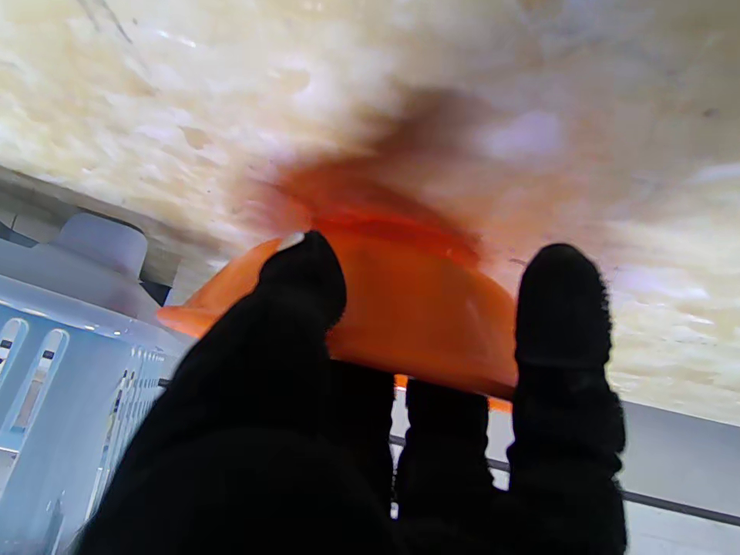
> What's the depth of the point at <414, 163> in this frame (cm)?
13.0 cm
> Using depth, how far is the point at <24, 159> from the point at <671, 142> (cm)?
26.0 cm
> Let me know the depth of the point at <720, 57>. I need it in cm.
7.7 cm
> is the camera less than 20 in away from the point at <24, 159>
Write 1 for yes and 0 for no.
1
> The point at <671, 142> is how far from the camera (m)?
0.098 m
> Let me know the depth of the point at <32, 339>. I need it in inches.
8.5 in
